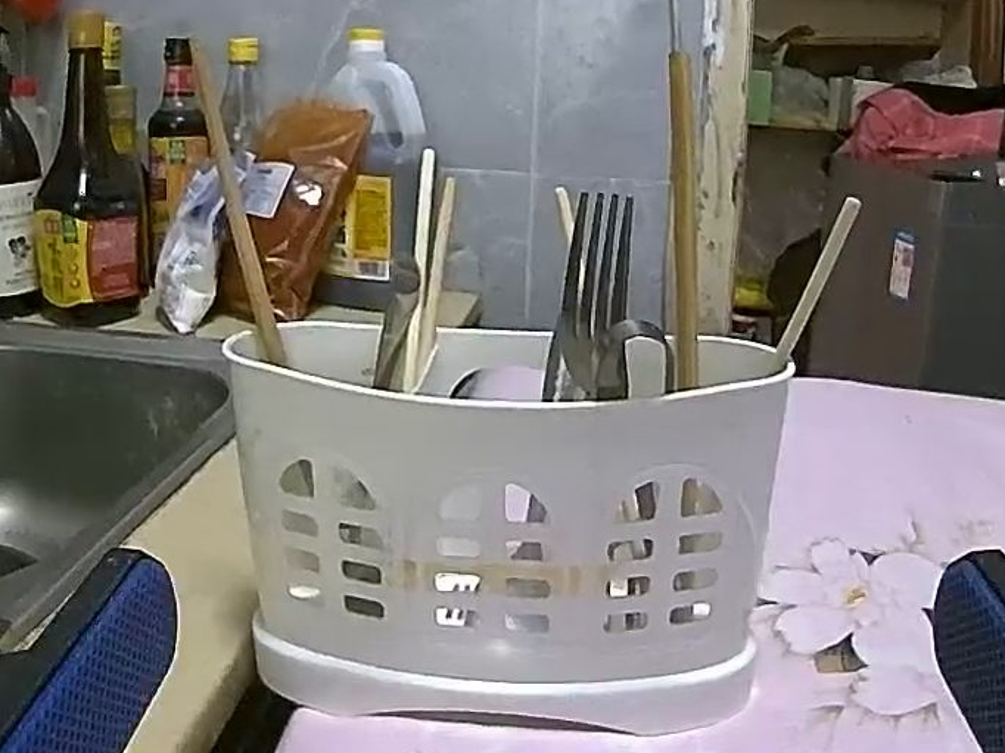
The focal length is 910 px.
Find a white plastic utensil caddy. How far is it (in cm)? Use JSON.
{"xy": [447, 553], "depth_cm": 27.6}
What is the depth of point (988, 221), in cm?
119.5
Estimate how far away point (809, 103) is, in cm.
202.7
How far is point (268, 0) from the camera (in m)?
0.85
